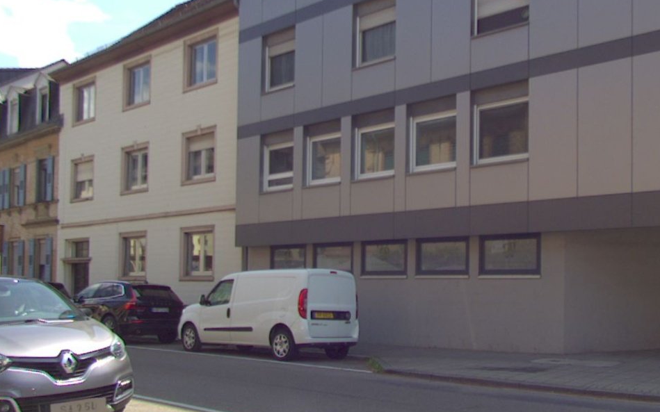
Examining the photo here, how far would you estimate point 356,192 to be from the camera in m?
17.1

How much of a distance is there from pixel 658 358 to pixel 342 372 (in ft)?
19.5

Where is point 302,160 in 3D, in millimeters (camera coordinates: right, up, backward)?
(-714, 1162, -18622)

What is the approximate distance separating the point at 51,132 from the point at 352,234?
17840 millimetres

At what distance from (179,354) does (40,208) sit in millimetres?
17326

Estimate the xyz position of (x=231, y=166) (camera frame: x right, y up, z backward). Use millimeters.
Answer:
(-2942, 1134, -21403)

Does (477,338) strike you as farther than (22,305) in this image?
Yes

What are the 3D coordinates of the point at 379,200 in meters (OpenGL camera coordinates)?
(1.20, 0.12, -16.51)

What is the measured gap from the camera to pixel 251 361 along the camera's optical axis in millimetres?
14289

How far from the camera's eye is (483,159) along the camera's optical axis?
1485 cm

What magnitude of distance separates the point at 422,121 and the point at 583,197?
4497mm

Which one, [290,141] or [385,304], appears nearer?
[385,304]

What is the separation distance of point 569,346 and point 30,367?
10324 mm

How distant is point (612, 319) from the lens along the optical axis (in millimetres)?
13510

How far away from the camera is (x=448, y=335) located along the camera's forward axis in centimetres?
1531

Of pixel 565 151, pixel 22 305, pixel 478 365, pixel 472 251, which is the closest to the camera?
pixel 22 305

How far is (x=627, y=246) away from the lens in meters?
13.7

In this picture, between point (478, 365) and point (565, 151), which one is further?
point (565, 151)

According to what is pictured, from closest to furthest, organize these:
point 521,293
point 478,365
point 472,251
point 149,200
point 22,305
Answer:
point 22,305
point 478,365
point 521,293
point 472,251
point 149,200

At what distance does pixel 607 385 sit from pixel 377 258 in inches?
326

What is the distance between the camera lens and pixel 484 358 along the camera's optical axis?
13.6 meters

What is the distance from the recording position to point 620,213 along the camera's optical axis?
1237 cm

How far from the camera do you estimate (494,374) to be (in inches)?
418
